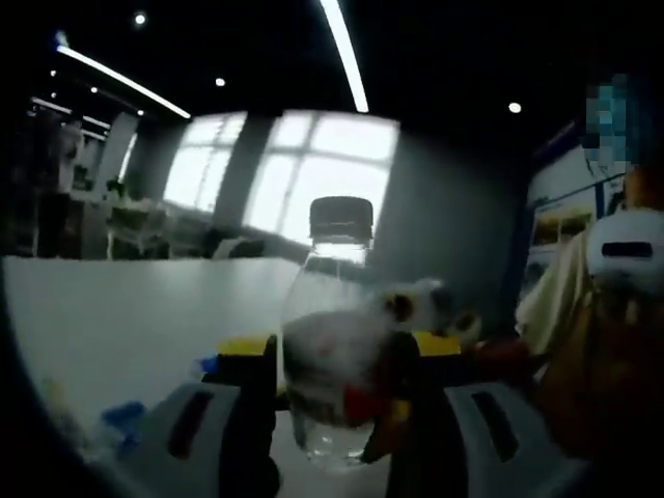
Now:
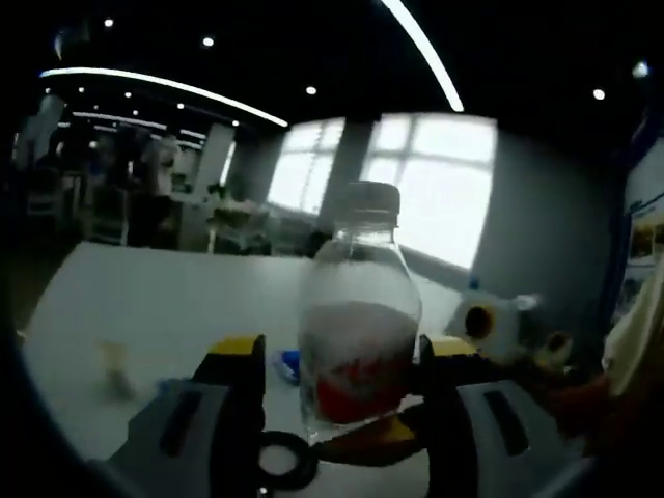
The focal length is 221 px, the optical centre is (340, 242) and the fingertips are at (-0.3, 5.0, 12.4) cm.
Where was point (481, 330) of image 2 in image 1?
[403, 315]
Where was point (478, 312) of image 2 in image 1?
[401, 300]
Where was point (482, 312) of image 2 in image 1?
[405, 300]
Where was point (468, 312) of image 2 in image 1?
[388, 300]
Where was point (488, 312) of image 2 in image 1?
[409, 299]
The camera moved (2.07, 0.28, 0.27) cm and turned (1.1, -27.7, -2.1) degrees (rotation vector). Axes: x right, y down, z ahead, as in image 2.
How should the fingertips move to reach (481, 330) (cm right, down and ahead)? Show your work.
Match in image 1: (403, 315)
Lens distortion: too large to triangulate
Depth by eye ≈ 13.1 cm
Right of the camera ≈ 10.6 cm
Down from the camera ≈ 6.6 cm
From the fingertips = (right, down, depth) − fingertips = (10.6, 6.6, 13.1) − (-0.3, 5.0, 12.4) = (10.9, 1.6, 0.7) cm
Is that point where the fingertips would close? no
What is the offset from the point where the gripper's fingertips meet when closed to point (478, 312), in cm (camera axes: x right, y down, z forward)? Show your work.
Match in image 1: (401, 300)
Lens distortion: too large to triangulate
Depth by eye ≈ 13.8 cm
Right of the camera ≈ 10.5 cm
Down from the camera ≈ 5.3 cm
From the fingertips = (right, down, depth) − fingertips = (10.5, 5.3, 13.8) − (-0.3, 5.0, 12.4) = (10.8, 0.3, 1.4) cm
Is that point where the fingertips would close? no
